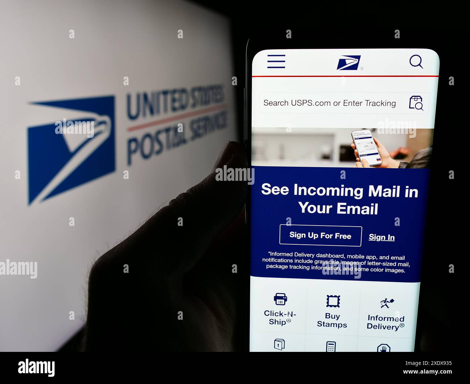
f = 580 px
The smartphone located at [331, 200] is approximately 7 cm in width.
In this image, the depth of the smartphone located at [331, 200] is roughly 22 cm.
